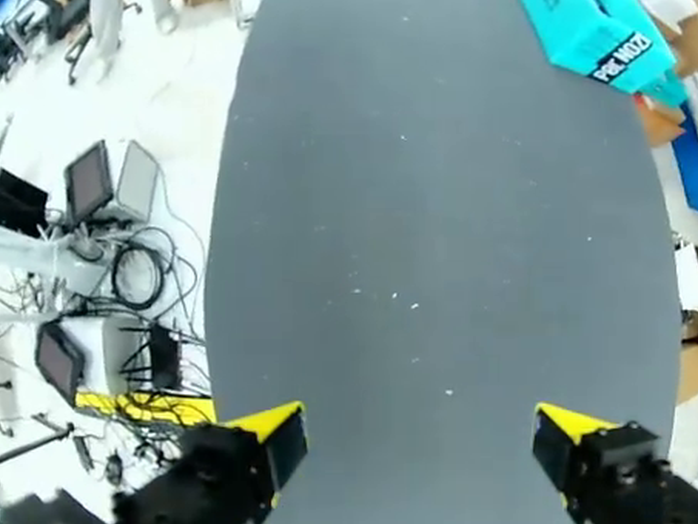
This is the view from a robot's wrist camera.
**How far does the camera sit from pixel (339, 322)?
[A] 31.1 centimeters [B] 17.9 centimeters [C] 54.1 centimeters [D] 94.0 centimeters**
[A] 31.1 centimeters

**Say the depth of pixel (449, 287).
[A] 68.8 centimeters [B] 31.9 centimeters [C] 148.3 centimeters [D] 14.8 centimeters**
[B] 31.9 centimeters

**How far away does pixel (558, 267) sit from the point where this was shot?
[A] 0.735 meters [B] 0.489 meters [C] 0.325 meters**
[C] 0.325 meters

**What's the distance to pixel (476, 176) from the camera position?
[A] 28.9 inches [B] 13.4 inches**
[B] 13.4 inches

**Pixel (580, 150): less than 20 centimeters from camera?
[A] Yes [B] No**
[B] No

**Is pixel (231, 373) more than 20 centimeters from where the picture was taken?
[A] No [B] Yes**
[B] Yes

